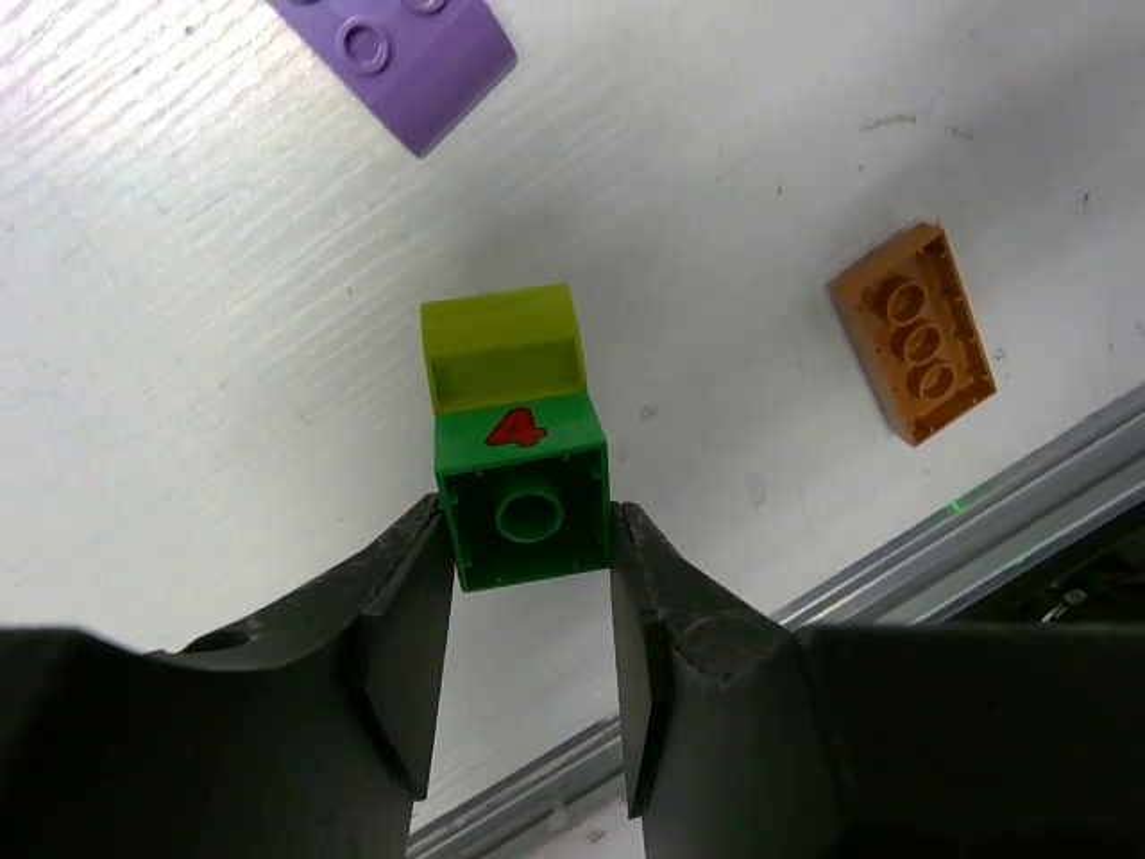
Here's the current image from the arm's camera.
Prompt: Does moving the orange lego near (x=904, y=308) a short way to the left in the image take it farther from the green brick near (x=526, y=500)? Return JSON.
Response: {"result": "no"}

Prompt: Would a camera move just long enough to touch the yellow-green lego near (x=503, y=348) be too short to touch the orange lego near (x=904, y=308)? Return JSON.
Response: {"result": "yes"}

